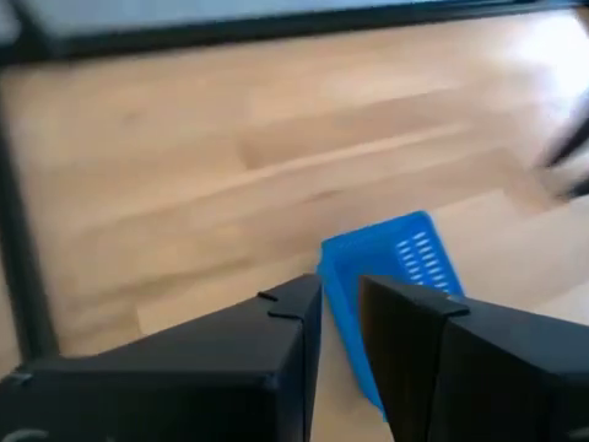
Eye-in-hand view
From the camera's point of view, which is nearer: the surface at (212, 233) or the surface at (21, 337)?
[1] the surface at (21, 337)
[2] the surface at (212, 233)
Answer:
[1] the surface at (21, 337)
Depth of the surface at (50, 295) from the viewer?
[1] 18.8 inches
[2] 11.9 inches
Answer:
[2] 11.9 inches
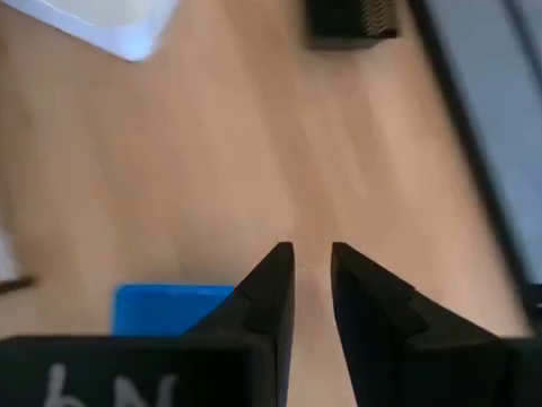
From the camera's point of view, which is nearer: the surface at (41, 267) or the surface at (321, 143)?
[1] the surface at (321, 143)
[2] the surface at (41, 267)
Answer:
[2] the surface at (41, 267)
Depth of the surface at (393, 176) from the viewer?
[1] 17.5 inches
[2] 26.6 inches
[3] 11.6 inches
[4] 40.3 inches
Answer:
[1] 17.5 inches
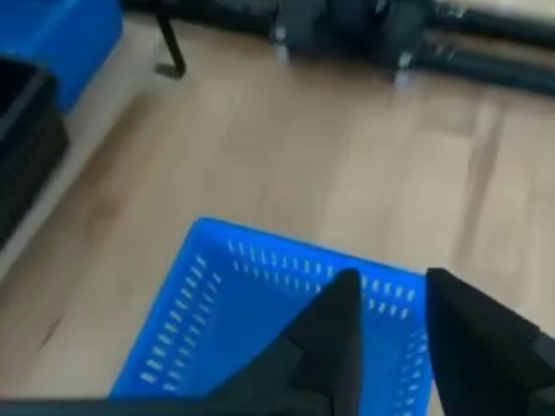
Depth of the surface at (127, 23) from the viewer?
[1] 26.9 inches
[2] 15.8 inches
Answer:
[2] 15.8 inches
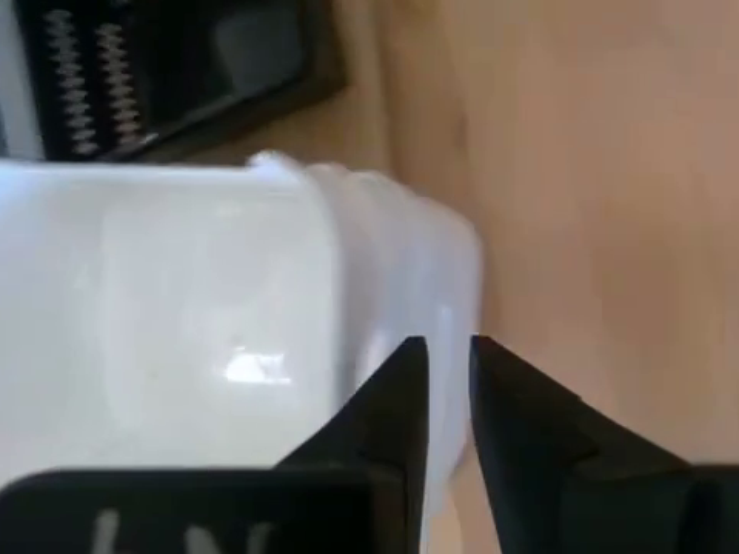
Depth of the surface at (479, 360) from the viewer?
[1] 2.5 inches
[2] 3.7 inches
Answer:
[2] 3.7 inches
